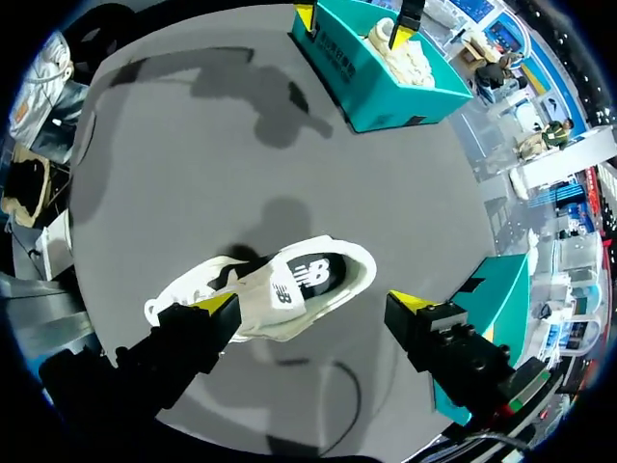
The z-distance from the camera to the white shoe at 281,290 is 7 in.
As the crow flies, the white shoe at 281,290 to pixel 338,71 is 15 in.
A string stretched from pixel 379,301 to pixel 415,90 would measure 14 in.
The camera sees pixel 321,330 at a depth of 11 in.
In this image, the depth of pixel 192,168 is roughly 11 in.
Pixel 141,243 appears at a camera distance of 9 in.
The 3D distance between pixel 141,243 and pixel 192,168 comes to 6 in.
From the viewpoint of this photo, pixel 348,340 is 11 in away.
